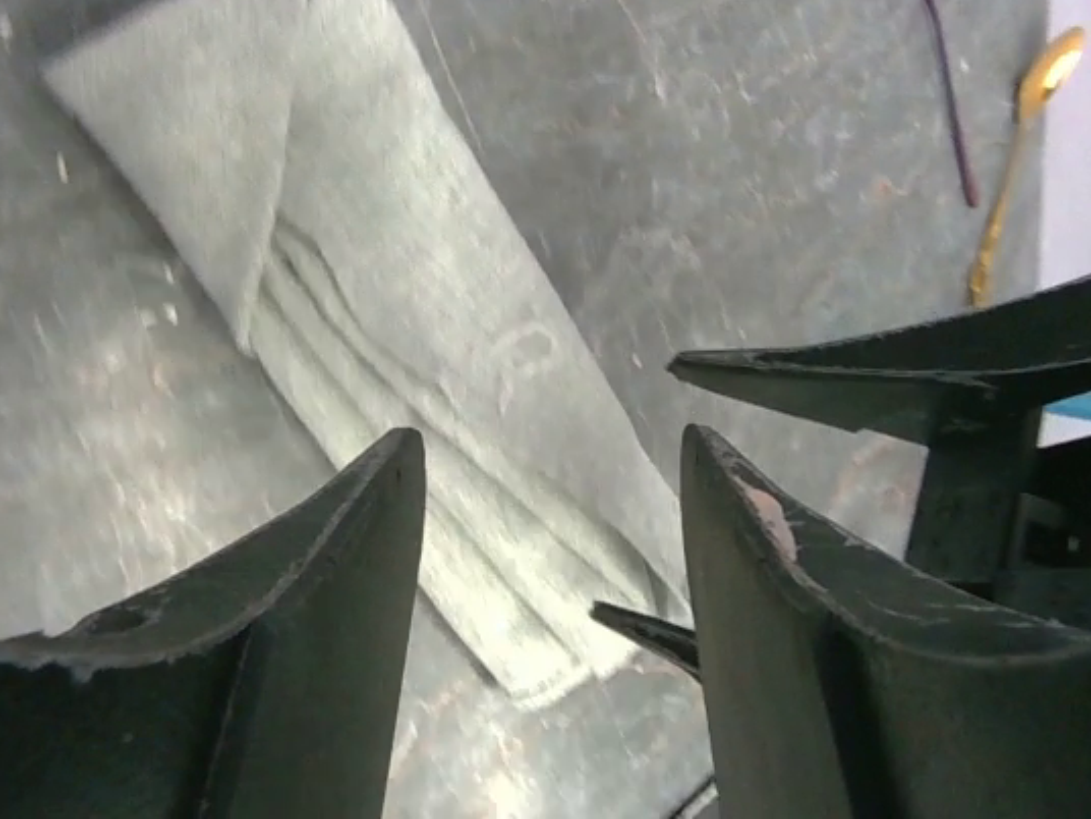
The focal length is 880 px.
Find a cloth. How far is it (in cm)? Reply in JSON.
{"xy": [249, 94], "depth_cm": 21.2}
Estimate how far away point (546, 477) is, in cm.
29.3
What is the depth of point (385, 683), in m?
0.111
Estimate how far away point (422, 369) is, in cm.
26.9
